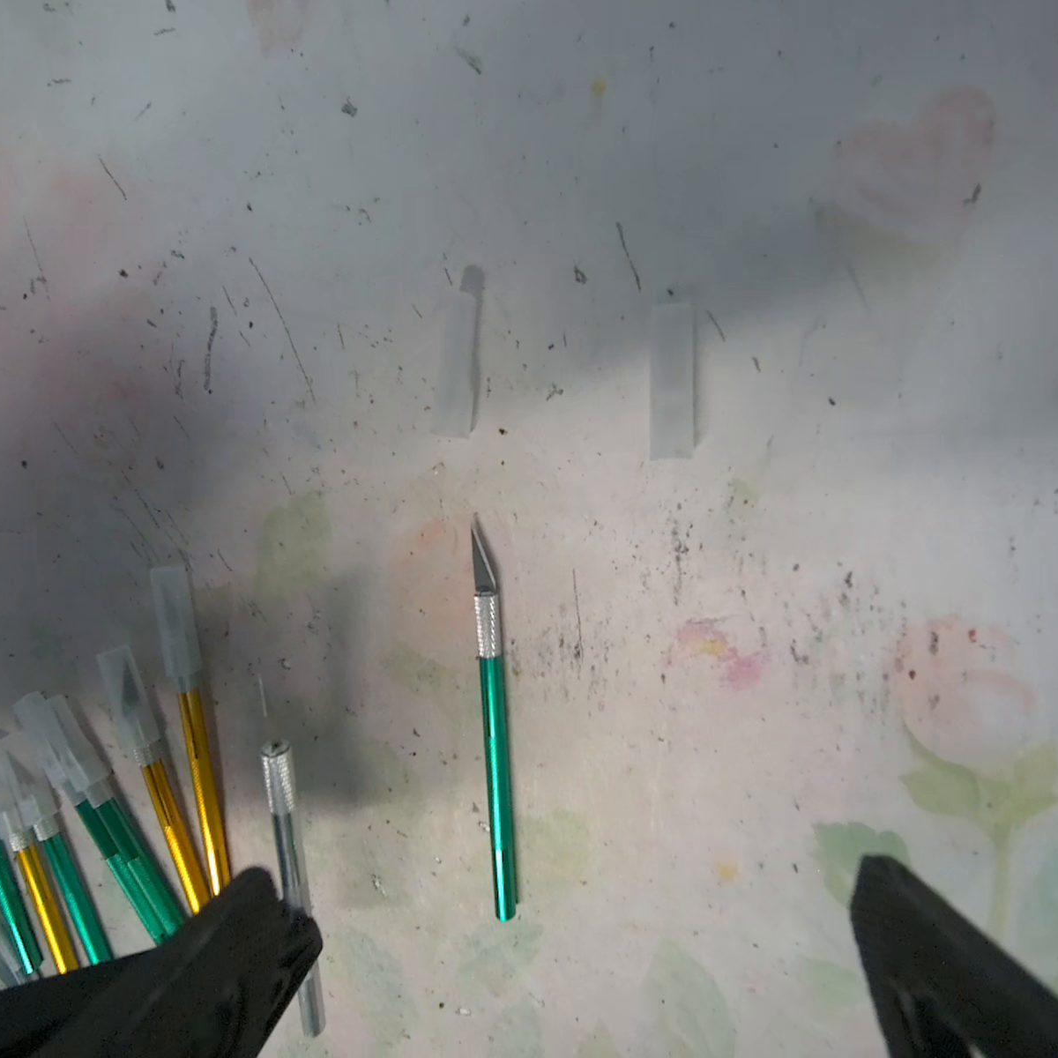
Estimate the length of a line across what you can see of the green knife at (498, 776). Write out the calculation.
True span ≈ 13.3 cm
Opposite edges: (482, 543), (508, 919)
Apparent span = √((508 − 482)² + (919 − 543)²) = 377 px
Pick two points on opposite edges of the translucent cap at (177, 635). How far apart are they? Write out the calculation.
True span ≈ 4.9 cm
Opposite edges: (167, 566), (186, 691)
Apparent span = √((186 − 167)² + (691 − 566)²) = 126 px
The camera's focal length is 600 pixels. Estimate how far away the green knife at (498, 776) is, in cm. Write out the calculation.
Depth = focal length × true span / apparent span = 600 × 13.3 / 377 = 21.2 cm
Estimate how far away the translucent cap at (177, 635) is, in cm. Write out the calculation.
Depth = focal length × true span / apparent span = 600 × 4.9 / 126 = 23.3 cm
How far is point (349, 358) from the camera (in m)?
0.21
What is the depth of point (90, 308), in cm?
23.3
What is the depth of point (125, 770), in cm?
27.5
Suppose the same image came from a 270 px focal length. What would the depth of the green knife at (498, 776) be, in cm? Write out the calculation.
Depth = focal length × true span / apparent span = 270 × 13.3 / 377 = 9.5 cm
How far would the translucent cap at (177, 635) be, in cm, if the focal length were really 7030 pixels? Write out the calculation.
Depth = focal length × true span / apparent span = 7030 × 4.9 / 126 = 273.4 cm
